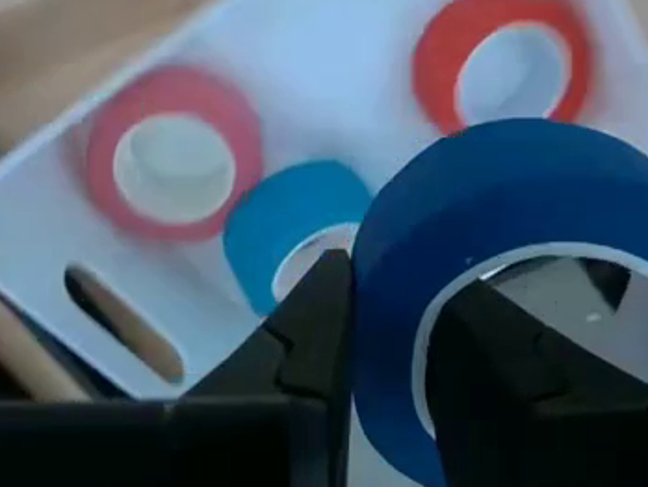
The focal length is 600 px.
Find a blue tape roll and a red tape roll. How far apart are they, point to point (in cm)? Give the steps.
Blue tape roll: pixel (312, 197), depth ≈ 22.1 cm
Red tape roll: pixel (173, 162), depth ≈ 21.2 cm
Gap in the image plane ≈ 5.0 cm
Depth gap = 22.1 - 21.2 = 0.9 cm
Straight-line distance = √(gap in the image plane² + depth gap²) = √(5.0² + 0.9²) = 5.1 cm
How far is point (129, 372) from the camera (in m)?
0.20
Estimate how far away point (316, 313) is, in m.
0.08
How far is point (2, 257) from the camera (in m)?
0.18
